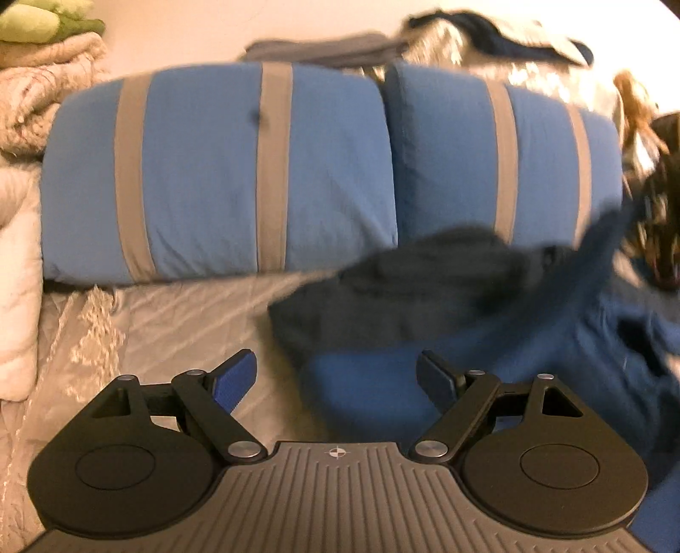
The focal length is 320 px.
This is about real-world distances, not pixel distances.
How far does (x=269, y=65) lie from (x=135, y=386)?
442 millimetres

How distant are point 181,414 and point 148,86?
43.5cm

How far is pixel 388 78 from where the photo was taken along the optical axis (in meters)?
0.417

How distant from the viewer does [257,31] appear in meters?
0.525

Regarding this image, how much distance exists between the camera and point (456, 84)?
1.306 ft

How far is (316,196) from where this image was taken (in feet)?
1.304

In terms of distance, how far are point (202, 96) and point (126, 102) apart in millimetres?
114

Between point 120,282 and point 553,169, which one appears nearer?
point 120,282

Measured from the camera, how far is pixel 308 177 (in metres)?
0.388

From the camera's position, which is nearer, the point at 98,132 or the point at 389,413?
the point at 389,413

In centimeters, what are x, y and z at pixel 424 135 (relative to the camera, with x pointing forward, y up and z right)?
(41.1, 21.3, 12.7)

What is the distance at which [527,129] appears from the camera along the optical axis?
41.4 centimetres

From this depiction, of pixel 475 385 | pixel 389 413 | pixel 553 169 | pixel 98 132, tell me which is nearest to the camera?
pixel 475 385

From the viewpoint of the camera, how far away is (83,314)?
1.051 ft

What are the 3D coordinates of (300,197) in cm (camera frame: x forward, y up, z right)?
(39.3, 10.9, -5.0)

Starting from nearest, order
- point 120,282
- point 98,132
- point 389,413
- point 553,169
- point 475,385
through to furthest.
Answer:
point 475,385
point 389,413
point 98,132
point 120,282
point 553,169

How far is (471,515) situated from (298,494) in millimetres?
32

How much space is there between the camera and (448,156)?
0.419 m

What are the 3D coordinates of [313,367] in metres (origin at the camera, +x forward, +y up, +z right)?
(0.261, -0.075, -0.022)

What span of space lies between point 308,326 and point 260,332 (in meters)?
0.079

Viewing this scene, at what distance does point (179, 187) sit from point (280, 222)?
0.143 m

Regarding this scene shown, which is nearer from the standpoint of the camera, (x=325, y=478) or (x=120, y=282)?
(x=325, y=478)

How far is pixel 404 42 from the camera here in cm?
44.4
